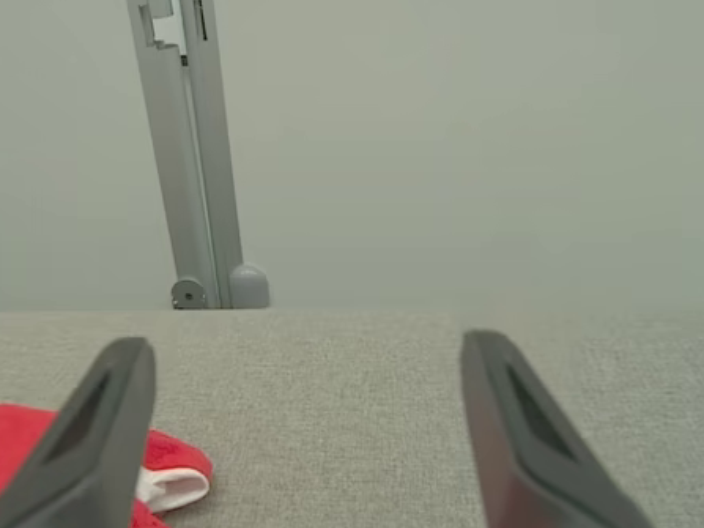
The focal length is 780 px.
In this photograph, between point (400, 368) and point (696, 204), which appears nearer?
point (400, 368)

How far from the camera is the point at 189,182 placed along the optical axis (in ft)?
2.43

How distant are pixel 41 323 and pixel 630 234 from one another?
0.54m

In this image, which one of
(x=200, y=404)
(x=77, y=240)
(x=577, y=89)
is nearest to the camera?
(x=200, y=404)

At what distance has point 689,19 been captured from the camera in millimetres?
668

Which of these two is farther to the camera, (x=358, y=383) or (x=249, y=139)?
(x=249, y=139)

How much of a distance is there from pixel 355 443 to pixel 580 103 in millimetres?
470

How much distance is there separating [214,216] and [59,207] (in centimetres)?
15.5

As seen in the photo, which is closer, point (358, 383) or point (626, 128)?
point (358, 383)

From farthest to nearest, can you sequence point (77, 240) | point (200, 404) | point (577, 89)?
1. point (77, 240)
2. point (577, 89)
3. point (200, 404)

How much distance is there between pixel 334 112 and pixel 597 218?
0.26 metres

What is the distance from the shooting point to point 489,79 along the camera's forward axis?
696 millimetres

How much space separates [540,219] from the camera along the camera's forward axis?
2.459 feet

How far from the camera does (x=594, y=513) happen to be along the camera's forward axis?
78mm

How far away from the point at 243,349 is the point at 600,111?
1.429 ft

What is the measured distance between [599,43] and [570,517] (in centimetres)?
66.2

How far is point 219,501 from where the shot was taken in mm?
299

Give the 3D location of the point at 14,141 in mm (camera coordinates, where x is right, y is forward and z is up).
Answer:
(-322, 720, 118)

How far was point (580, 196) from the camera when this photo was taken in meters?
0.74

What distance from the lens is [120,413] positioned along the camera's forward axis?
9.1 cm

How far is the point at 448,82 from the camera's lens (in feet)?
2.29

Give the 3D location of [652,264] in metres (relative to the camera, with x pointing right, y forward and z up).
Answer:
(0.282, 0.762, -0.001)

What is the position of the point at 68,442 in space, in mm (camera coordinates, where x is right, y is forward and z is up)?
(-33, 87, -21)
